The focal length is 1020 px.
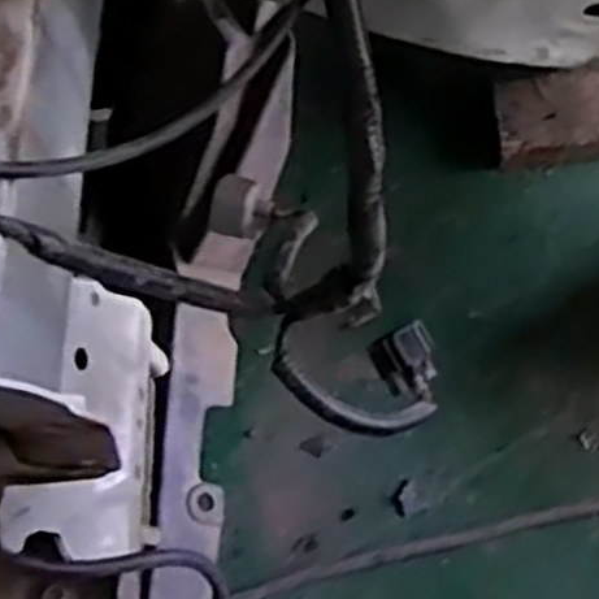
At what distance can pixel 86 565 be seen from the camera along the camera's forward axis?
0.48 meters

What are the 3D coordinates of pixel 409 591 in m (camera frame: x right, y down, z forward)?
(0.082, 0.211, 0.758)

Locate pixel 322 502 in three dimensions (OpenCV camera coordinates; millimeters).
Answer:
(20, 152, 795)

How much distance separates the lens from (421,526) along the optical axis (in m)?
0.78

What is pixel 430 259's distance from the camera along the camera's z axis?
841 millimetres

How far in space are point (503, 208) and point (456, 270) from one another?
0.07 metres

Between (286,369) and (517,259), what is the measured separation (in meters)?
0.53

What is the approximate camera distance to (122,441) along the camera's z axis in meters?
0.51

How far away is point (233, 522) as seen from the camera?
0.80 meters

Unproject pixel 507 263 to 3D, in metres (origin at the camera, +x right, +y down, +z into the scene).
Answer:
(0.176, -0.030, 0.847)

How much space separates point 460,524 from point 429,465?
0.161 feet

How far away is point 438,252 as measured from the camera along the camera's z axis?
2.770 ft

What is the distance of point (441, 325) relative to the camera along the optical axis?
2.697 ft

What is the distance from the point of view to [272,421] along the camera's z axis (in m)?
0.82

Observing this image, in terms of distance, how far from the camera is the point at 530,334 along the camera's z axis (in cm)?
79.8

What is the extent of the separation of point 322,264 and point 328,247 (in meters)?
0.02

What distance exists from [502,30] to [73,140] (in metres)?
0.16

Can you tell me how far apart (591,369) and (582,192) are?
0.533ft
